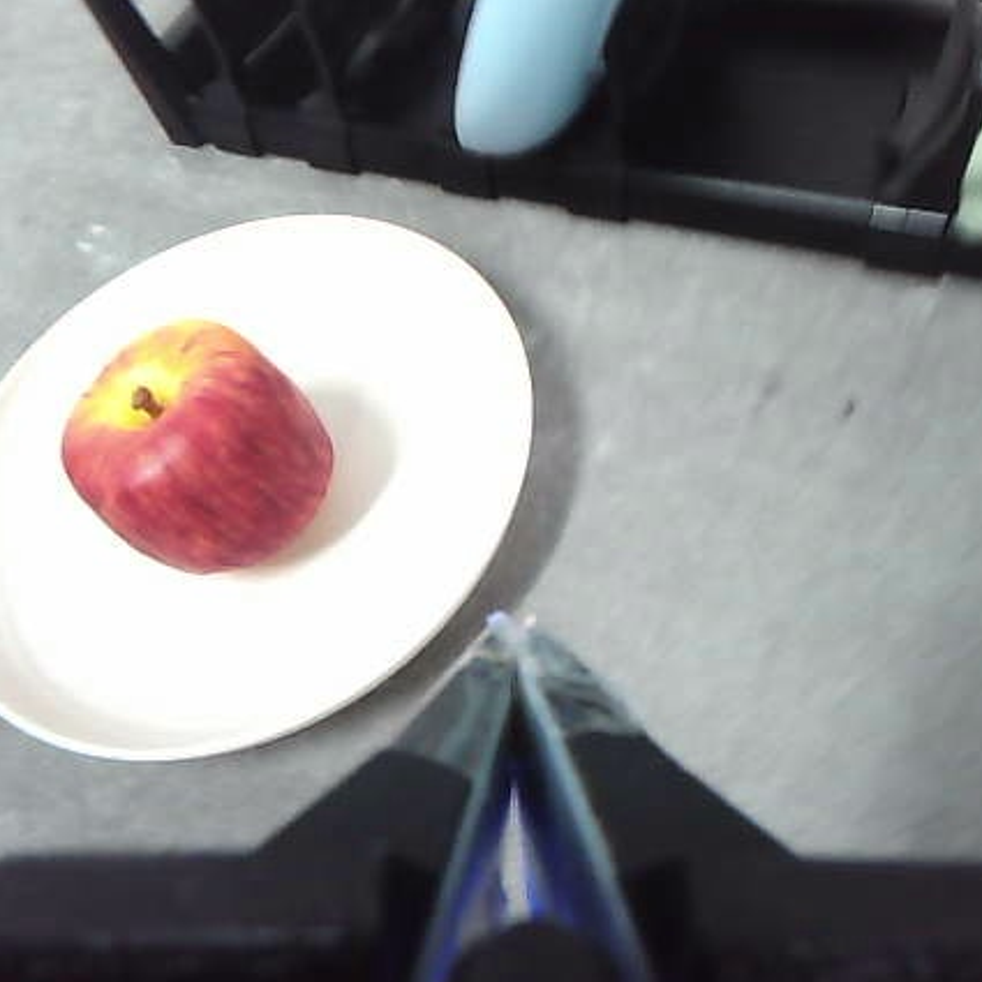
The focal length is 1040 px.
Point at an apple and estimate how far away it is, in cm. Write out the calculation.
Position in the image: (199, 454)
Endpoints: (109, 363), (287, 542)
Size in the image = √((287 − 109)² + (542 − 363)²) = 252 px
Actual size ≈ 7.4 cm
Depth = focal length × actual size ÷ size in the image = 1040 × 7.4 ÷ 252 = 30.5 cm
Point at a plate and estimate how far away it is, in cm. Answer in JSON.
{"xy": [112, 652], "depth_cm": 31.9}
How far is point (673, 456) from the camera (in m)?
0.325
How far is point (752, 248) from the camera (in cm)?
36.2
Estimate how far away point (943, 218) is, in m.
0.320
